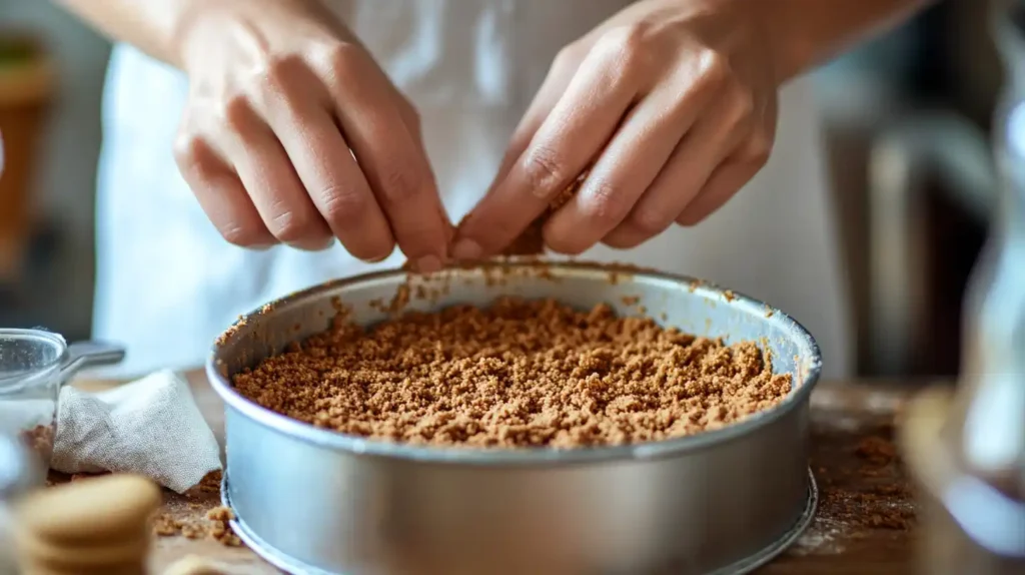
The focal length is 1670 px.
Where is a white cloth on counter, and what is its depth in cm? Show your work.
Pixel: (136, 432)
Opposite edges: (58, 426), (216, 440)
Size in pixels = √((216 - 58)² + (440 - 426)²) = 159 px
Actual size ≈ 6.2 cm
Distance from the camera = focal length × actual size / size in pixels = 1670 × 6.2 / 159 = 65.1 cm
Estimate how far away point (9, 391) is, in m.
0.597
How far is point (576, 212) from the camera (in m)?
0.678
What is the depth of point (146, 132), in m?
0.876
